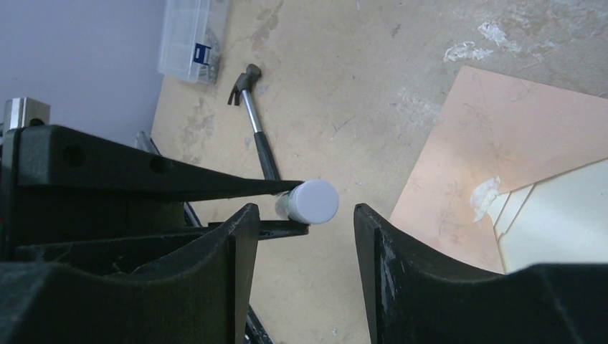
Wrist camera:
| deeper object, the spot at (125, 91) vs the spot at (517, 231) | spot at (125, 91) |
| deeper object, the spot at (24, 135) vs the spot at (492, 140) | spot at (492, 140) |
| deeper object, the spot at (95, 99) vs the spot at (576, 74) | spot at (95, 99) |
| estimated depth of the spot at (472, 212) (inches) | 8.7 |
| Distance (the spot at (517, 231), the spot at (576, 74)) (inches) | 4.0 |
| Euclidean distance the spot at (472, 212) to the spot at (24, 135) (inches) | 9.7 |
